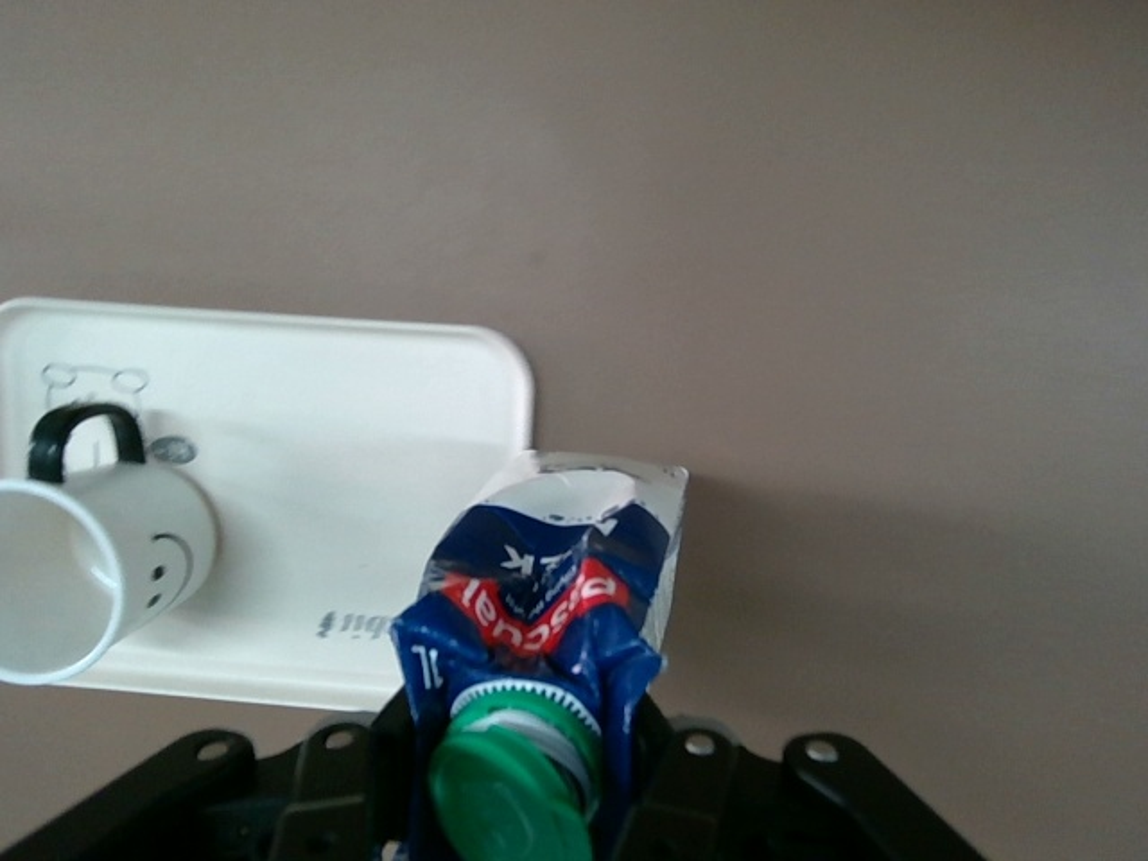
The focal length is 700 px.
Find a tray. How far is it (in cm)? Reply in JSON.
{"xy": [336, 440], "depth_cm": 38.1}
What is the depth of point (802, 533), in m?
0.38
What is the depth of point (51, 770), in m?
0.42
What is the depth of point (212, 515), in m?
0.39
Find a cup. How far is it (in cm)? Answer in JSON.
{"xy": [104, 547], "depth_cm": 30.8}
